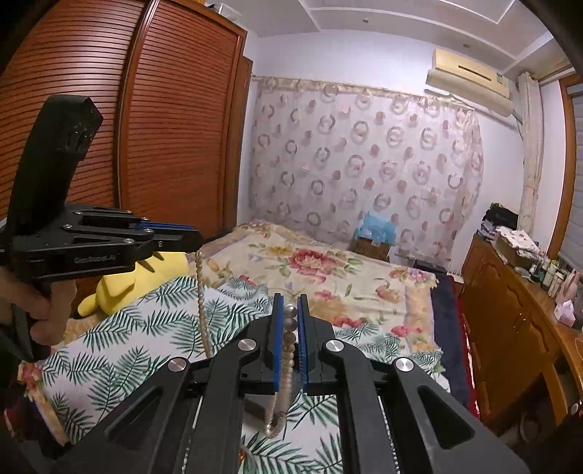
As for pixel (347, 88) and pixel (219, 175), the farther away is pixel (347, 88).
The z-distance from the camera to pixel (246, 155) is 2.25 meters.
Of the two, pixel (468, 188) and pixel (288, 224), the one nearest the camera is pixel (468, 188).
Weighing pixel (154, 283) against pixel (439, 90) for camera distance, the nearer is pixel (154, 283).
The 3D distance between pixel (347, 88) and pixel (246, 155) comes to 1.26 meters.
